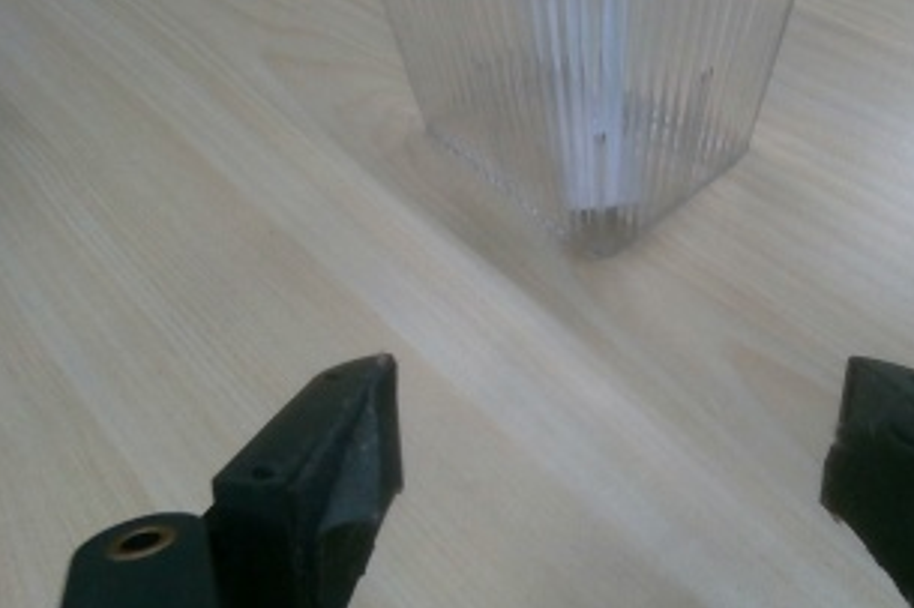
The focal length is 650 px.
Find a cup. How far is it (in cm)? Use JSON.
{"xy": [591, 94], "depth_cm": 15.7}
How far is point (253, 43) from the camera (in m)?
0.28
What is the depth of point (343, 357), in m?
0.20
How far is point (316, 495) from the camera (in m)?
0.07
